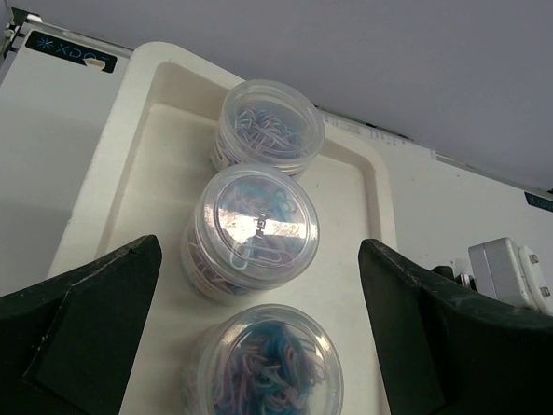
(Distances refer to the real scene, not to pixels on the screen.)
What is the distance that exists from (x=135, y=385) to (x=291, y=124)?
0.510 feet

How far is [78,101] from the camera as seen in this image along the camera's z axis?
0.473 m

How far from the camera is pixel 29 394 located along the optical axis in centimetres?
7.3

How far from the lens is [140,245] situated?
0.436ft

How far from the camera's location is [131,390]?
0.163 m

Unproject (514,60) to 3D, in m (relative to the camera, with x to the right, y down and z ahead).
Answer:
(0.375, -0.232, 0.575)

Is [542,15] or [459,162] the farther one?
[459,162]

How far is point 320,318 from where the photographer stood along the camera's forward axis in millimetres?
218

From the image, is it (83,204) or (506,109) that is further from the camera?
(506,109)

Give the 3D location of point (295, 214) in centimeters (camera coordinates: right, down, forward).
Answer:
(0.9, 0.3, 17.8)

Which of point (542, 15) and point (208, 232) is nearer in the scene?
point (208, 232)

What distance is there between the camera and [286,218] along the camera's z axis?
6.86 inches

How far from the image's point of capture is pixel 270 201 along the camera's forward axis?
17.4 centimetres

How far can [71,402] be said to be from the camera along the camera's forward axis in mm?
87

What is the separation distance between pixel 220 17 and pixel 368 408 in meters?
0.514

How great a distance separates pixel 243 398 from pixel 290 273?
0.053 meters

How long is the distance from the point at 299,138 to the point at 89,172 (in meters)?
0.112
